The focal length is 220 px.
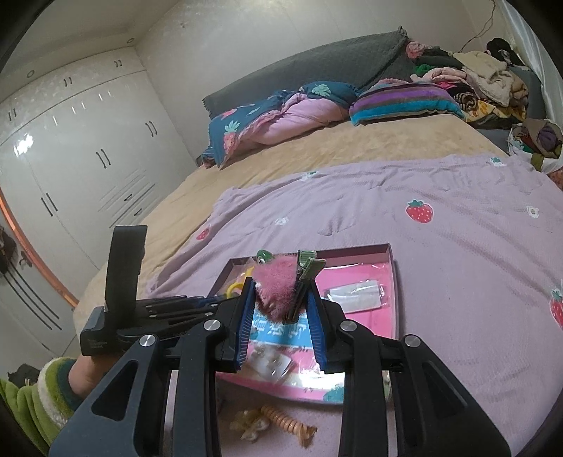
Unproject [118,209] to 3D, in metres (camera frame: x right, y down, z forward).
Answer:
(-1.697, -0.227, 1.801)

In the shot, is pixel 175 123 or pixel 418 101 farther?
pixel 175 123

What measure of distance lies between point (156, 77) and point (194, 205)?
2545mm

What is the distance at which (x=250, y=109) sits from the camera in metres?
1.238

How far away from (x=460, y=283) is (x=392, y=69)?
1897 mm

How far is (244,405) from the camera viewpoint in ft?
0.706

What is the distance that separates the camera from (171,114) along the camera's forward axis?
93.10 inches

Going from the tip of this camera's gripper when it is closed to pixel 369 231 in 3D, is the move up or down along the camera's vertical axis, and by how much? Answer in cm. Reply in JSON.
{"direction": "up", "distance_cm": 3.5}

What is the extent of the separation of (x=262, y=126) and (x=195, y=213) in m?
0.669

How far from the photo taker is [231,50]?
65.78 inches

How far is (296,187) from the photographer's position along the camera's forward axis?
62.0 centimetres

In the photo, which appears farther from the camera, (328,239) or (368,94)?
(368,94)

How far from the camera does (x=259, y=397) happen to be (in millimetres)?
221

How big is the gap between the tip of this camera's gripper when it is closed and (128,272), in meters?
0.117

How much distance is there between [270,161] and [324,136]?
0.314 metres

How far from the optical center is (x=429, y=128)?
65.3 cm

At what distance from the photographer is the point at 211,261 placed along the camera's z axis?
499mm

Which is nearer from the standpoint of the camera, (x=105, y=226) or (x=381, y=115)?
(x=381, y=115)

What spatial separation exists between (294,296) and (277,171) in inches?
31.41

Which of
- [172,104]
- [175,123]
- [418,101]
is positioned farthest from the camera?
[175,123]

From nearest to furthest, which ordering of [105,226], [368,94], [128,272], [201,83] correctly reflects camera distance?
[128,272]
[368,94]
[105,226]
[201,83]

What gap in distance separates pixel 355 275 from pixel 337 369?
0.280m

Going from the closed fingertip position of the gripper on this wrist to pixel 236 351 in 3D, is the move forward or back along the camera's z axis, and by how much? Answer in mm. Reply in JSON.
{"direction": "back", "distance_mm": 63}

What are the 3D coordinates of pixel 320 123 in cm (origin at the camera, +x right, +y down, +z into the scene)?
(23.7, -63.1, 114.9)

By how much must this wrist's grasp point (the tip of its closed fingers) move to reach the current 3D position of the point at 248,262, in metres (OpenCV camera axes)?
(-0.062, 0.025, 0.288)

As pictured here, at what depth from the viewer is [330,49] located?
1.387 m

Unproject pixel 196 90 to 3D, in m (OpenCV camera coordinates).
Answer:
(-1.003, -1.704, 2.067)
